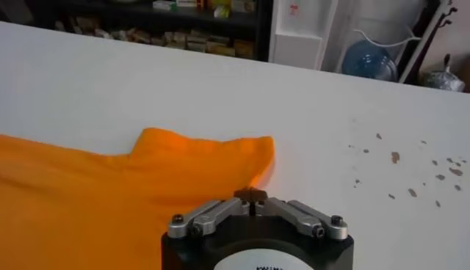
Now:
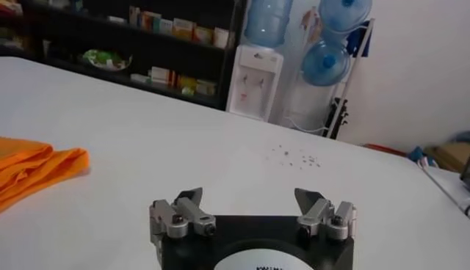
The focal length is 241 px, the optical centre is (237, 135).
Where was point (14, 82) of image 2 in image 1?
out of view
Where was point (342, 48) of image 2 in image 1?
out of view
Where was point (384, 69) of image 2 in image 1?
out of view
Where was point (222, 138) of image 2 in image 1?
[262, 134]
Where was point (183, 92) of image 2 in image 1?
[216, 15]
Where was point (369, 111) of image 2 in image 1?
out of view
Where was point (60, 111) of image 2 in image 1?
out of view
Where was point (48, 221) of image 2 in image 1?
out of view
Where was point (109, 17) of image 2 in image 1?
out of view
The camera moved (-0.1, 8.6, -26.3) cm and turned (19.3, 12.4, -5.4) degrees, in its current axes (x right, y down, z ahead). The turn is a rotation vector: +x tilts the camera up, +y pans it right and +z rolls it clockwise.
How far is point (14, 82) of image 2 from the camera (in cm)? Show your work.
In image 1: out of view, so can't triangulate
Depth by eye ≈ 57.3 cm
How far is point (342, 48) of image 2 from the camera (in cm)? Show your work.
In image 1: out of view, so can't triangulate
Depth by eye ≈ 143.1 cm
